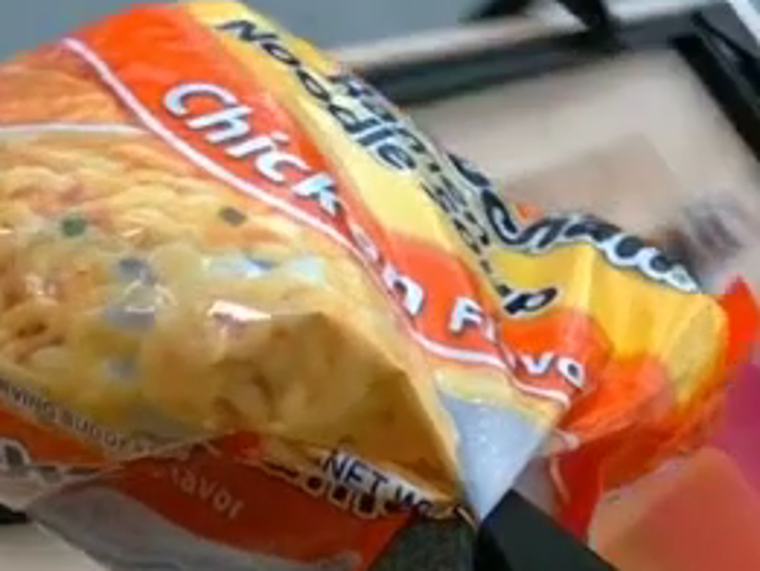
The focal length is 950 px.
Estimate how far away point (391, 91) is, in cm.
46.9
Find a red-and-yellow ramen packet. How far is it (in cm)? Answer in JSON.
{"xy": [147, 269], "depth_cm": 10.3}
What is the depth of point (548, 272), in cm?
12.6
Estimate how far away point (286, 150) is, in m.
0.12
